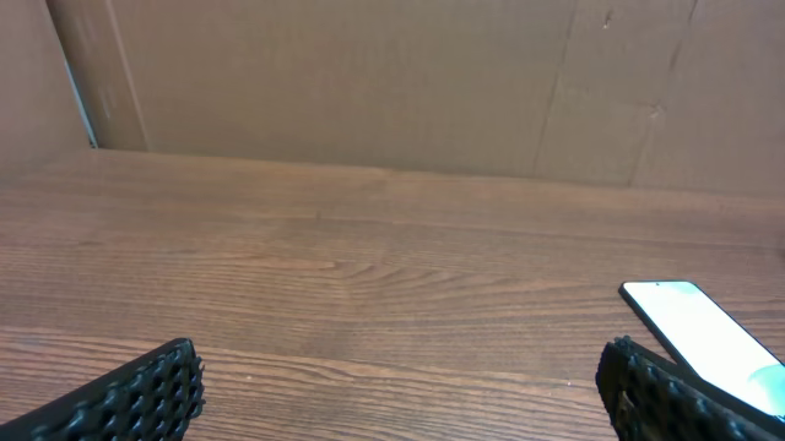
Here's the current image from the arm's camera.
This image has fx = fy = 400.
Input: How far sideways must you move the gripper to be aligned with the phone in inches? Round it.
Output: 10 to the right
Input: Along the approach direction, how far is the phone past the fingertips in inches? Round it. Number only.
Output: 7
